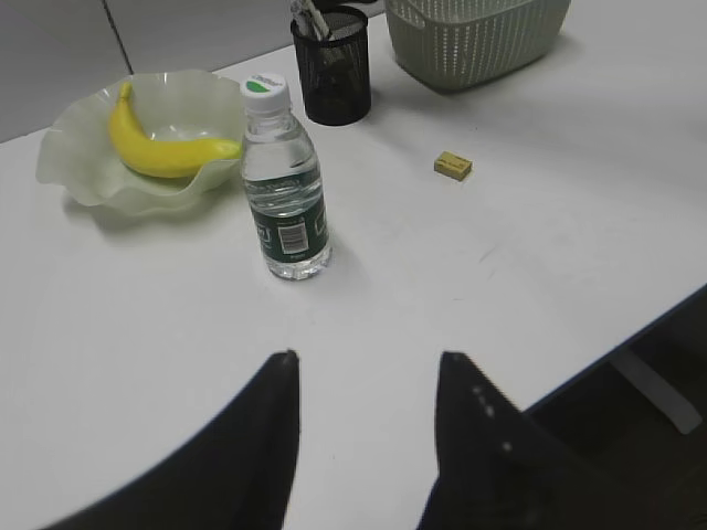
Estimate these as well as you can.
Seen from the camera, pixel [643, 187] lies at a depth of 0.503 metres.
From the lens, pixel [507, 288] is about 0.434 metres away.
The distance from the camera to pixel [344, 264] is 0.461 metres.
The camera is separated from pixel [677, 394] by 1.016 metres.
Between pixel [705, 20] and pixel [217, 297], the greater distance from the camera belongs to pixel [705, 20].
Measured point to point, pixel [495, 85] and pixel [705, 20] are 0.313 metres apart.
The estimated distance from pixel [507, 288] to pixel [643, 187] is 0.182 metres.
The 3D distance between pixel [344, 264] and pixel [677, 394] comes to 0.864 metres.
